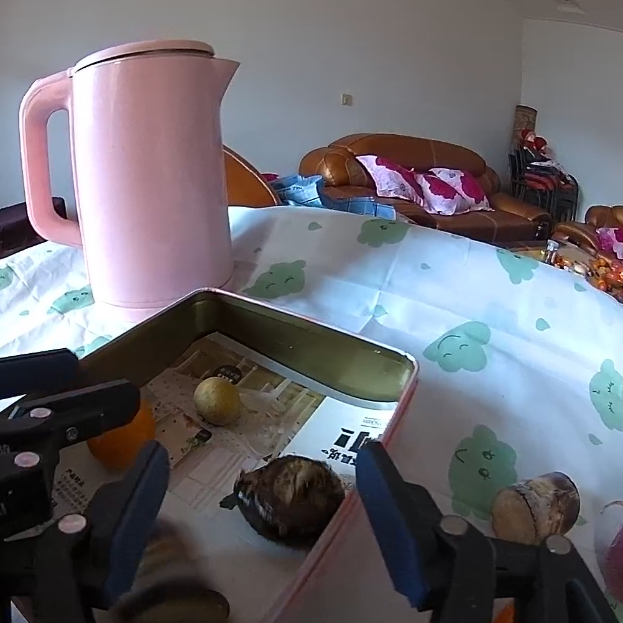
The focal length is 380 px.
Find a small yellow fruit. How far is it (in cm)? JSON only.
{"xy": [216, 397], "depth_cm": 20.3}
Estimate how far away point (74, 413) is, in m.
0.121
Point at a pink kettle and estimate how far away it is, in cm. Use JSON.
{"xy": [143, 105], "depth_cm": 22.6}
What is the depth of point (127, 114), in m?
0.228
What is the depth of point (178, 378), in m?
0.244
